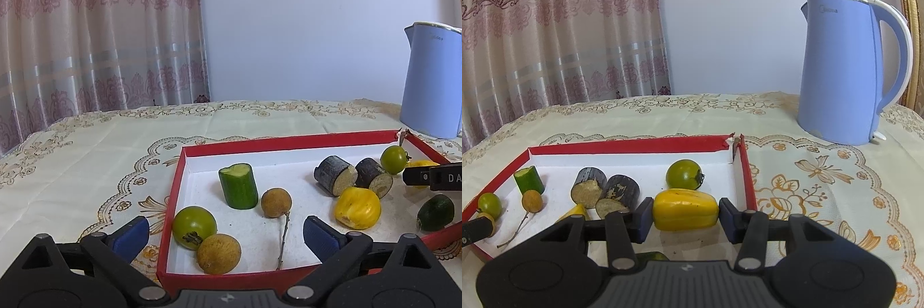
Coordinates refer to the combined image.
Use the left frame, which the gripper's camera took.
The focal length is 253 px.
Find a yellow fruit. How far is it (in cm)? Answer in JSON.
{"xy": [357, 208], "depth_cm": 19.4}
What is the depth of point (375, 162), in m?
0.234
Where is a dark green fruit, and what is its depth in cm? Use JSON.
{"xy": [436, 212], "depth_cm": 16.5}
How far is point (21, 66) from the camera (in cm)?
57.2
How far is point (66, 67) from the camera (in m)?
0.690
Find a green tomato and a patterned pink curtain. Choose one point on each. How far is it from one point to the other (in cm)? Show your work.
Green tomato: pixel (194, 226), depth ≈ 17.9 cm
Patterned pink curtain: pixel (60, 35), depth ≈ 63.8 cm
Offset across the image ≈ 70.7 cm
Depth offset = 63.8 - 17.9 = 45.9 cm
Total distance = sqrt(offset across the image^2 + depth offset^2) = sqrt(70.7^2 + 45.9^2) = 84.3 cm
